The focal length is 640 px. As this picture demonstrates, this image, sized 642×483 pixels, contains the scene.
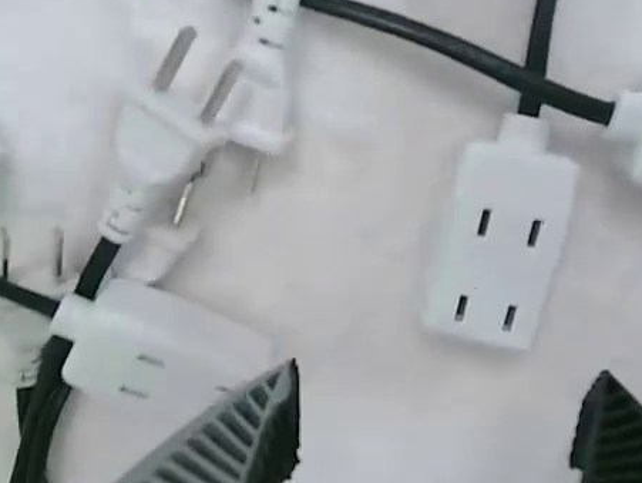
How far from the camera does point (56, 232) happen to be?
0.613 feet

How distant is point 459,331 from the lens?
6.88 inches

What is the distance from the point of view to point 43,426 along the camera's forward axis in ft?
0.644

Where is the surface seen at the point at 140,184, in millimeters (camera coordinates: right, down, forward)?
(-48, -15, 172)

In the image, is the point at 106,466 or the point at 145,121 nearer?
the point at 145,121

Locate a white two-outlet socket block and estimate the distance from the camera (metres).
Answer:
(494, 245), 0.167 metres

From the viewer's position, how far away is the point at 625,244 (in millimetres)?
171

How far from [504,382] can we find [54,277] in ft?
0.441

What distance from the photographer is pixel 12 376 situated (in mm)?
196

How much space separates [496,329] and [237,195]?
0.262 ft

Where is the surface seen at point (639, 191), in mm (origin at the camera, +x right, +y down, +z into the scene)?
(83, -13, 166)

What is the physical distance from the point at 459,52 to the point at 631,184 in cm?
5.8

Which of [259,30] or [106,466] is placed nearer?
[259,30]

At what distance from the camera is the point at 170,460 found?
98 mm

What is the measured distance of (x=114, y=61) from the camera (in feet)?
0.561

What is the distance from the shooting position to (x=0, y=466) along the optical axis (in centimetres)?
20.7

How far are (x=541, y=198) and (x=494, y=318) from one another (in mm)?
34
